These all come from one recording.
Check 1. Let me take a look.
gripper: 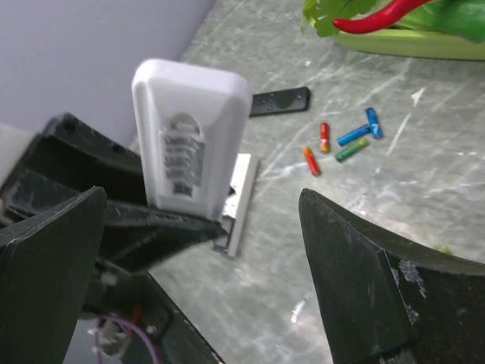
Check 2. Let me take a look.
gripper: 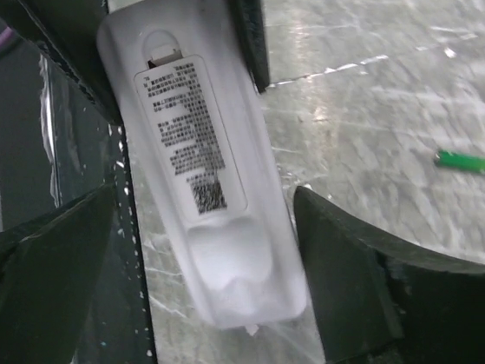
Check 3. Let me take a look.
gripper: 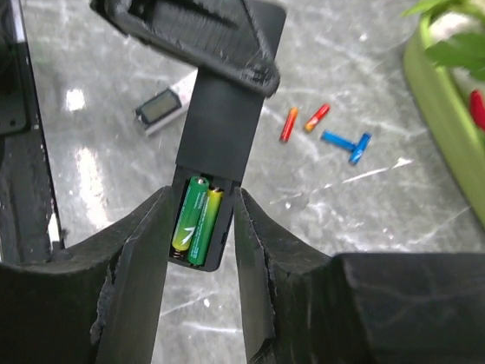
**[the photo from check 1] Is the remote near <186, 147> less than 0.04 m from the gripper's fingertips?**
Yes.

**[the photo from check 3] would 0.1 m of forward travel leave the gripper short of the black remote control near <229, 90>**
No.

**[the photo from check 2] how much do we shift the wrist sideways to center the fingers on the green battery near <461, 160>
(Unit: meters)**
0.170 m right.

